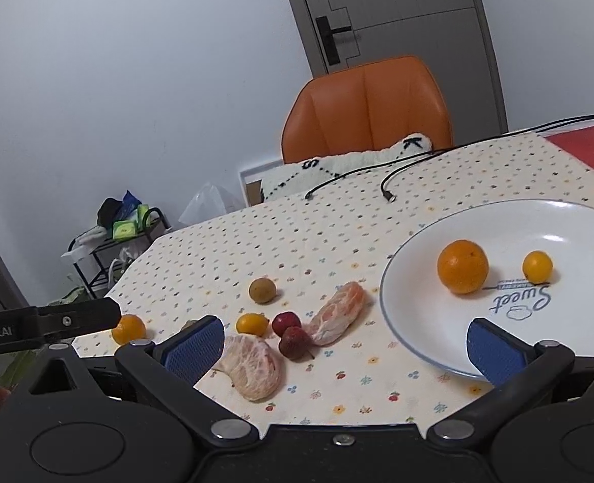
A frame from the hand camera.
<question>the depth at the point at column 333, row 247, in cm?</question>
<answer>Approximately 43.3 cm.</answer>
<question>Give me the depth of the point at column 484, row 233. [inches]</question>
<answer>The camera is 12.2 in from the point at column 484, row 233.</answer>
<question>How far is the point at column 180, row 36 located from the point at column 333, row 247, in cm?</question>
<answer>Estimated: 166.5 cm.</answer>
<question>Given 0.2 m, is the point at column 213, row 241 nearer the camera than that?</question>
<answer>nope</answer>
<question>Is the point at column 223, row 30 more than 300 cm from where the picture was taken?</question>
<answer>nope</answer>
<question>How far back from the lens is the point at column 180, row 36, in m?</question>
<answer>About 1.609 m.</answer>
